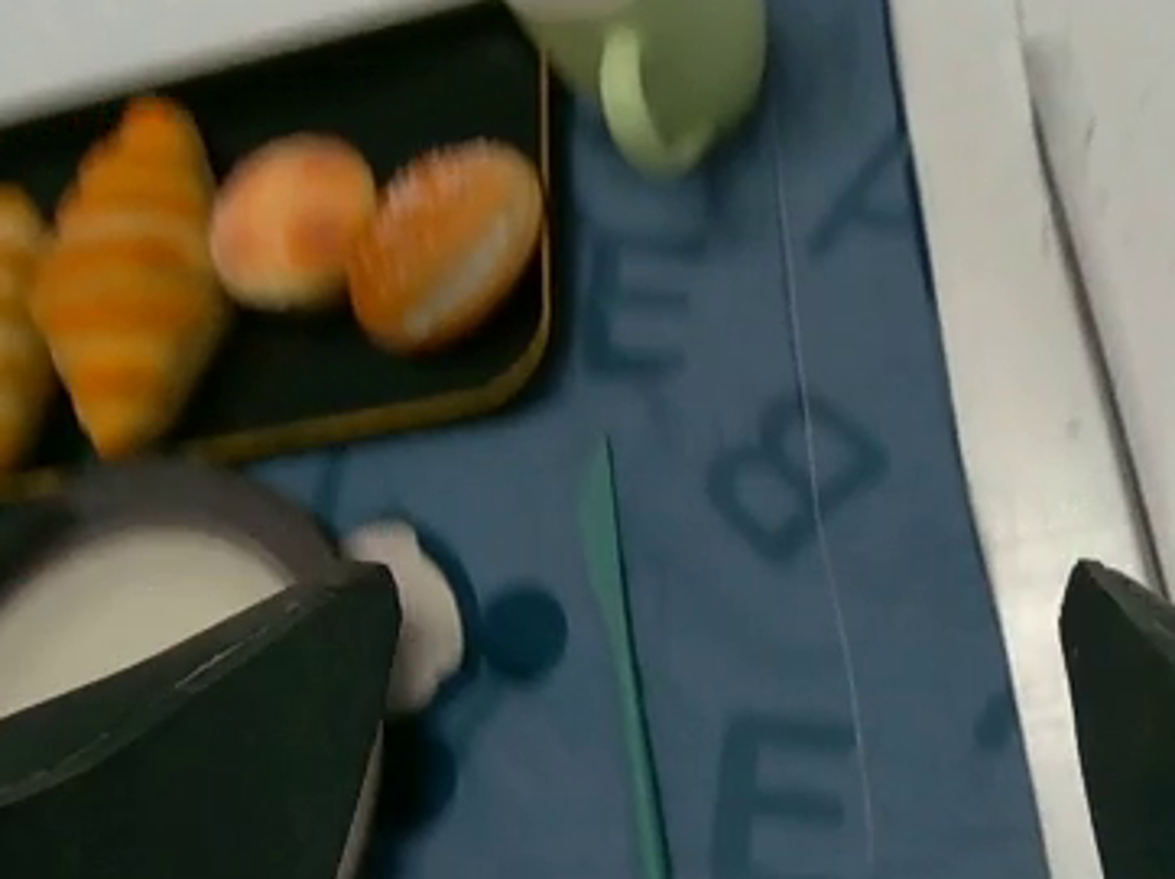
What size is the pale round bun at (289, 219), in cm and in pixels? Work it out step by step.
Physical span ≈ 6.9 cm
Opposite edges: (257, 305), (321, 139)
Span in the image = sqrt((321 - 257)^2 + (305 - 139)^2) = 178 px
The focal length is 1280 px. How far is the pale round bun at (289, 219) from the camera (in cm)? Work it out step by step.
Distance from the camera = focal length * physical span / span in the image = 1280 * 6.9 / 178 = 49.6 cm
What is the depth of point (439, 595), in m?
0.440
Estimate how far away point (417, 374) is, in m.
0.473
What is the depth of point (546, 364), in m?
0.461
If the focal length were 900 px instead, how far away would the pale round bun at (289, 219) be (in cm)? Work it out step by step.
Distance from the camera = focal length * physical span / span in the image = 900 * 6.9 / 178 = 34.9 cm
